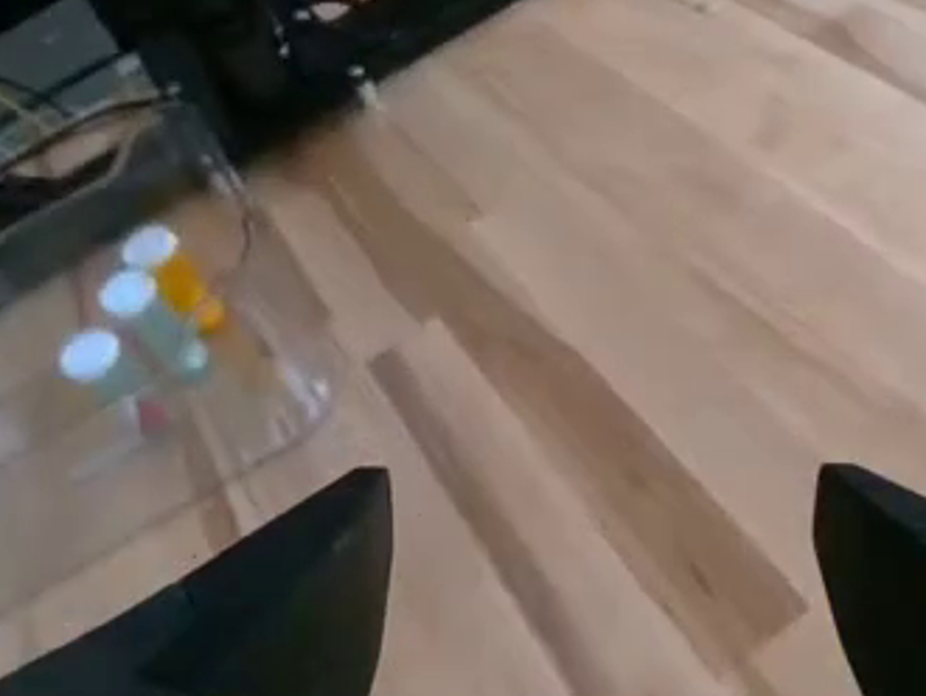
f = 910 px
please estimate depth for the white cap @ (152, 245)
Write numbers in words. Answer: Forty-seven centimetres
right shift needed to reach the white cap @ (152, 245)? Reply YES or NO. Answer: NO
